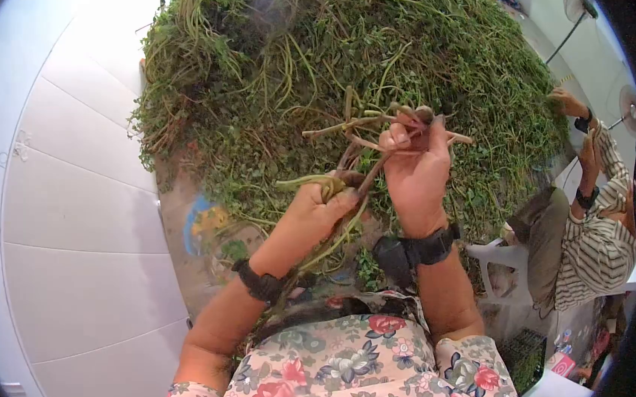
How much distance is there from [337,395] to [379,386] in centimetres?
4.0

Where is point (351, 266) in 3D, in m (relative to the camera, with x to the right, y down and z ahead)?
(0.060, 0.119, 0.396)

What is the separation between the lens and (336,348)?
227 mm

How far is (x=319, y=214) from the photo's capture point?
24.7 centimetres

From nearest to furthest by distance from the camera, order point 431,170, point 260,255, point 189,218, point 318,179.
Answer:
point 431,170 < point 260,255 < point 318,179 < point 189,218

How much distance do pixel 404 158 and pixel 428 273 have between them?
0.465 ft

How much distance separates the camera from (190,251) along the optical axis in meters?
0.423

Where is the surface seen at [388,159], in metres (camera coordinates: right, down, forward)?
(0.082, -0.045, 0.259)

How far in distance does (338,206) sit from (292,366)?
185mm

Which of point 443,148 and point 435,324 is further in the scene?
point 435,324

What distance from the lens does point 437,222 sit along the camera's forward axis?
9.11 inches

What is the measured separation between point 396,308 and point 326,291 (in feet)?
0.422

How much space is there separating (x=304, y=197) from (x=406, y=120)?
0.470ft

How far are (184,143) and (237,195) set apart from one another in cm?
20.7

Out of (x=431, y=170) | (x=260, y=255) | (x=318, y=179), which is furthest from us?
(x=318, y=179)

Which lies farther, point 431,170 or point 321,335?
point 321,335

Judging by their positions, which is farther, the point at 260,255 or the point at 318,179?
the point at 318,179

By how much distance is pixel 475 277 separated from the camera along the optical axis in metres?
1.016

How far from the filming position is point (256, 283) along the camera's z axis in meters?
0.246

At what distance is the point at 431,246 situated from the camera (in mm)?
241

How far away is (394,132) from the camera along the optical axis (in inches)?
9.29

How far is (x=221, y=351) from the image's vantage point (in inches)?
9.22

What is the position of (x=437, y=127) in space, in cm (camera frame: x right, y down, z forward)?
(13.2, -7.6, 22.1)
